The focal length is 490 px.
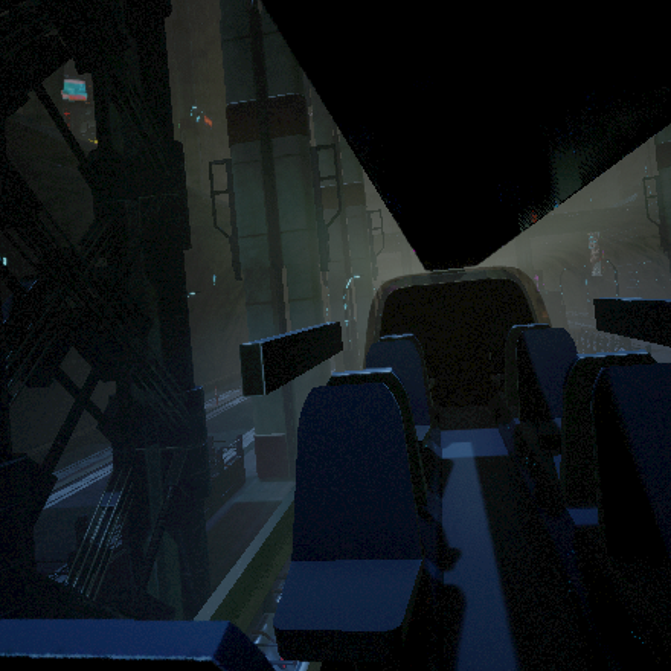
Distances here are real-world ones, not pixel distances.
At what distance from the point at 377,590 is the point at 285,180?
12174 millimetres

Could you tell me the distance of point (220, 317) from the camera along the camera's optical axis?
121 feet

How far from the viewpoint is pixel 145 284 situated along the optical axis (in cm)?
594

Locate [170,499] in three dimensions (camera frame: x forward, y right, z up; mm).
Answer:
(5662, -1788, -1747)

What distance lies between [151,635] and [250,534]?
1079 centimetres

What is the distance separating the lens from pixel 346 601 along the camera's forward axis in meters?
1.78

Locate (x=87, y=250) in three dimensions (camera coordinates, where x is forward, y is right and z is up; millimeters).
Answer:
(5538, -2749, 972)

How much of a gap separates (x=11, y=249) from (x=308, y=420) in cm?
2200

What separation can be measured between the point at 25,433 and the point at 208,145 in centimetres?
4621

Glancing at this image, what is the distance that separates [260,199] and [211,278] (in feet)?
79.9

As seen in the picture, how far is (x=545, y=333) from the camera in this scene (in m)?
3.76

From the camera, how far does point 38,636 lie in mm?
641

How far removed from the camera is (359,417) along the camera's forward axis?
211cm

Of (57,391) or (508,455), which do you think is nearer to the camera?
(508,455)

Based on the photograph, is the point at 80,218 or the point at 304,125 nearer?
the point at 304,125

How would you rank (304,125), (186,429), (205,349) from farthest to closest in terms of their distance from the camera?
(205,349) > (304,125) > (186,429)

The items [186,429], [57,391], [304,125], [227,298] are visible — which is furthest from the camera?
[227,298]

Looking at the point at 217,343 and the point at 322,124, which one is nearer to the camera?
the point at 322,124

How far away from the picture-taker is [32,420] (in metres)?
20.6

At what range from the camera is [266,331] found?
13.3 metres

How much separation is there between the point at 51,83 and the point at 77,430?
18270 millimetres

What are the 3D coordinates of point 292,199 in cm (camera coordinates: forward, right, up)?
(1279, -115, 369)

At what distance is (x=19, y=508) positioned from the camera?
358 centimetres
